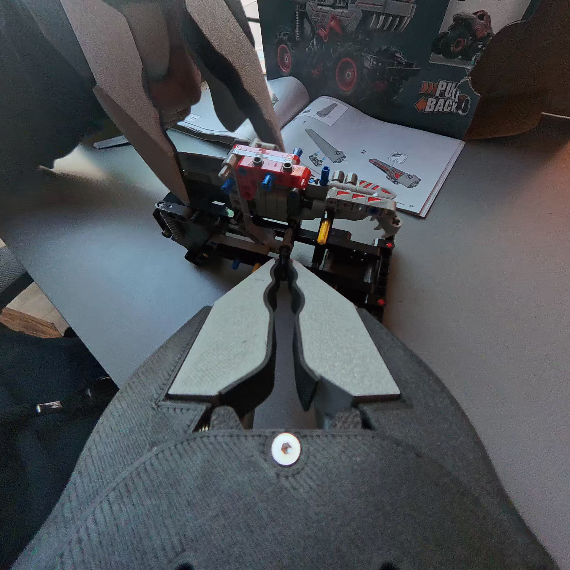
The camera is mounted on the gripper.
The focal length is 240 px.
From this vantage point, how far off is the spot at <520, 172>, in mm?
228 mm
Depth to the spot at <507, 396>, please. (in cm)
14.2 cm
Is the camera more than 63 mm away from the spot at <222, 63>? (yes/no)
yes
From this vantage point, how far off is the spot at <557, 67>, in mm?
234 mm
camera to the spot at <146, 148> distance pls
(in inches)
5.0 in
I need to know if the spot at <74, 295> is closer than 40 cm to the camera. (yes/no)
yes
